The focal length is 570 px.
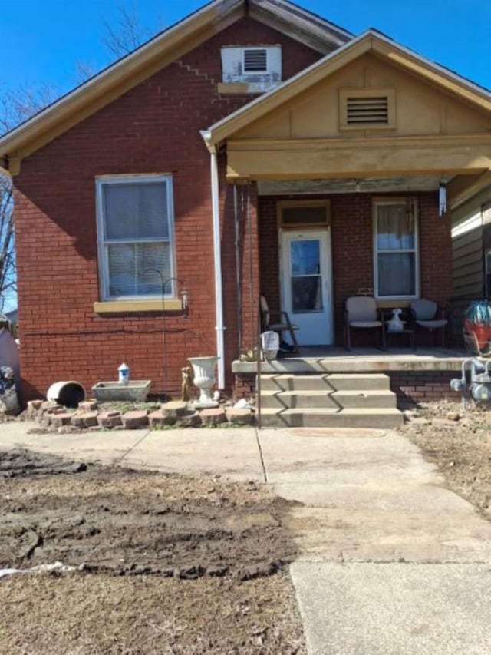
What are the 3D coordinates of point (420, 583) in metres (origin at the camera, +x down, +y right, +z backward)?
(1.41, 0.96, -3.14)

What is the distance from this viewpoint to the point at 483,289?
454 inches

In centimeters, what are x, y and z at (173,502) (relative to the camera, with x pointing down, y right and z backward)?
(135, -56, -439)

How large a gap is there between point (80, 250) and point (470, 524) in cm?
675

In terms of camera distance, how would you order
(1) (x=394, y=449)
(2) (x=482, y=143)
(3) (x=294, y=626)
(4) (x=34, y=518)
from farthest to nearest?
1. (2) (x=482, y=143)
2. (1) (x=394, y=449)
3. (4) (x=34, y=518)
4. (3) (x=294, y=626)

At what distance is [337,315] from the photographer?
10547 millimetres

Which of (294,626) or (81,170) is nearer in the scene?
(294,626)

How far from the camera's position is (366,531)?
3848mm

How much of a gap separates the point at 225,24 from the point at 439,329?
6.29 m

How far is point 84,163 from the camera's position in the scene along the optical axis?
341 inches

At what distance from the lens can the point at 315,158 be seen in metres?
8.00

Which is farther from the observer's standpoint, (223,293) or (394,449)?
(223,293)

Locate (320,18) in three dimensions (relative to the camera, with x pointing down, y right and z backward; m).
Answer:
(-4.70, 1.14, -8.67)

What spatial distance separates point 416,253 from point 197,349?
4578mm

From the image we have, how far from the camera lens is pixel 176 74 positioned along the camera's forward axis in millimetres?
8734

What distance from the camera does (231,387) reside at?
851cm

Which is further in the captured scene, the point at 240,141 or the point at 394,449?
the point at 240,141

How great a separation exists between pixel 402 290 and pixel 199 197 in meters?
4.29

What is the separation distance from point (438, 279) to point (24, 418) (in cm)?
737

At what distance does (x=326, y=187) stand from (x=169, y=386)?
430cm

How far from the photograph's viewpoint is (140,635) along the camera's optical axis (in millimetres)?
2637

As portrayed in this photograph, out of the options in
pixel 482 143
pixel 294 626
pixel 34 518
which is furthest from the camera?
pixel 482 143

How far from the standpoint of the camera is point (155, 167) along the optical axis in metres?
8.61
